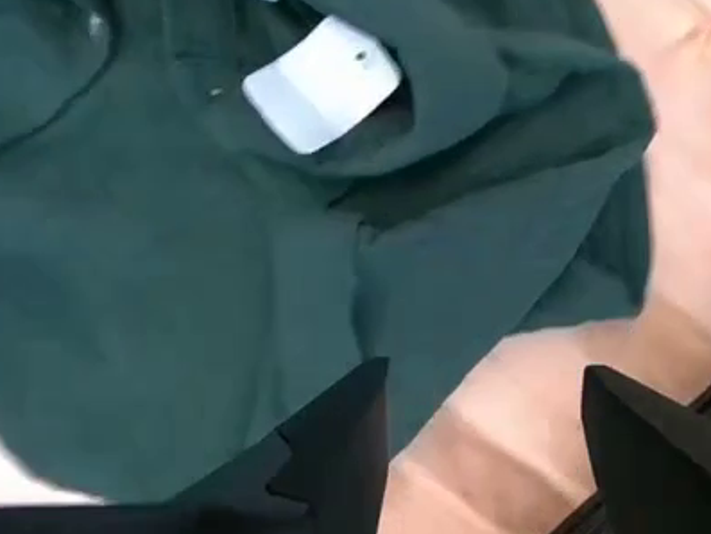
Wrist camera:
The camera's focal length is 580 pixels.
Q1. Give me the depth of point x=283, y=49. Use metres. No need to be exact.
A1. approx. 0.24 metres

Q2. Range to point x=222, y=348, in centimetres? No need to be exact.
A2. approx. 28 centimetres

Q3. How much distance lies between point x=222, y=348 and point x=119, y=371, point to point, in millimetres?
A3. approx. 55 millimetres

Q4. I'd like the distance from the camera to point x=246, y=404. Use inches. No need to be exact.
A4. approx. 11 inches

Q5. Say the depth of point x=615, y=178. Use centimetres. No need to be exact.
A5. approx. 21 centimetres

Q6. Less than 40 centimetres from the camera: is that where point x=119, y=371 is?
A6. yes

